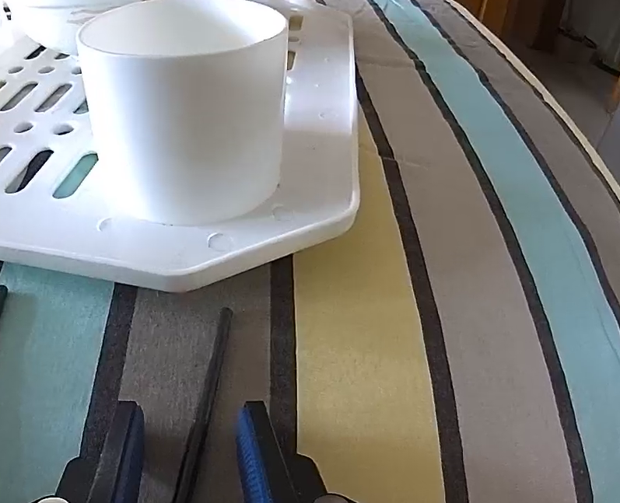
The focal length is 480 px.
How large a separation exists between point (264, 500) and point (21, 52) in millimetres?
305

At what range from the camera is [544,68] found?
8.331 ft

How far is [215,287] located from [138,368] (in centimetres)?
3.8

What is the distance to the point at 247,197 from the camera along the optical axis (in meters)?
0.157

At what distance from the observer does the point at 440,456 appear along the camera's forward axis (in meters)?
0.129

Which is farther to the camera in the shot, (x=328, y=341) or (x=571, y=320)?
(x=571, y=320)

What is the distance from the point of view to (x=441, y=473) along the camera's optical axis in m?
0.126

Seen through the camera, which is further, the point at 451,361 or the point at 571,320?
the point at 571,320

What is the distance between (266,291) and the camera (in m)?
0.157

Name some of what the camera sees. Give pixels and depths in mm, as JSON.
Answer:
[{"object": "white plastic dish rack", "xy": [65, 243], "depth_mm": 139}, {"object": "white cylindrical holder cup", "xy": [182, 111], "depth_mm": 125}, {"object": "striped tablecloth", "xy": [462, 243], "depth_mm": 192}]

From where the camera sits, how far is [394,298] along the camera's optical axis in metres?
0.166

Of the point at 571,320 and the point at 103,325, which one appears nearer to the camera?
the point at 103,325

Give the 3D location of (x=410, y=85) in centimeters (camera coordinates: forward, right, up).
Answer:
(28.4, 6.6, 10.2)

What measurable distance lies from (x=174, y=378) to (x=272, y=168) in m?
0.076

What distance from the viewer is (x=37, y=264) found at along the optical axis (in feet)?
0.449

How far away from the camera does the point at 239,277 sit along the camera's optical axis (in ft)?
0.520

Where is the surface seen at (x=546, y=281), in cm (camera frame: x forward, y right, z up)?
(18.8, 10.3, -1.0)

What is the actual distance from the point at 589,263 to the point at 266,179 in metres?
0.159
